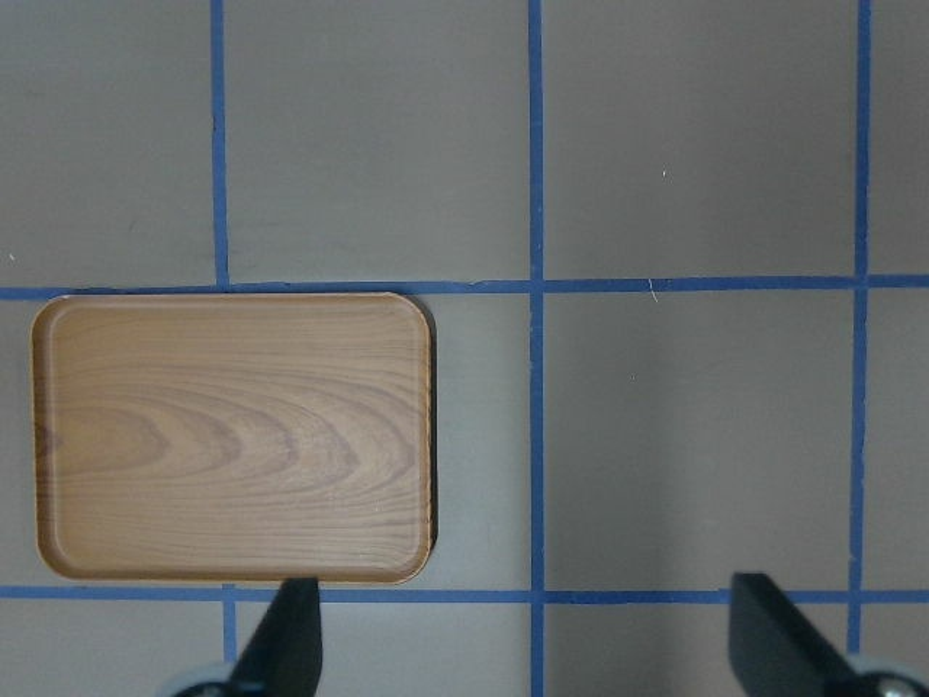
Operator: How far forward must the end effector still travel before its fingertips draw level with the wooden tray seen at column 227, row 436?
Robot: 0.359 m.
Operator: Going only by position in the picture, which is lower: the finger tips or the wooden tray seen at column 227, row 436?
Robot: The finger tips.
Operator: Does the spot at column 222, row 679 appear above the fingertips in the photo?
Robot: Nope.
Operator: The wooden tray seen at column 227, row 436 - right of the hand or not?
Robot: Nope.
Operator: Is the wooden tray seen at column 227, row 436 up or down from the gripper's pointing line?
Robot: Down.
